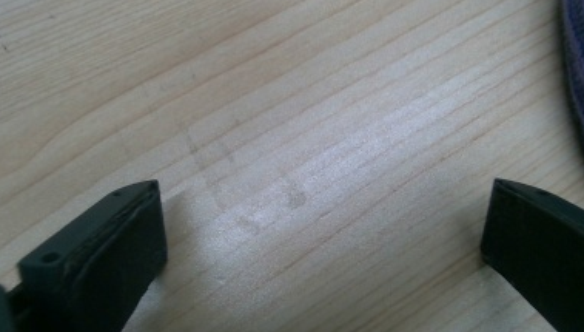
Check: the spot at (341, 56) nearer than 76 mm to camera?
Nope.
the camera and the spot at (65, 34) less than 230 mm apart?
Yep.
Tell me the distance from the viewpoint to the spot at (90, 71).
126 mm.
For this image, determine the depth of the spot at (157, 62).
128 mm.
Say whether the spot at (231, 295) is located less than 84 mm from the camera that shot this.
Nope.
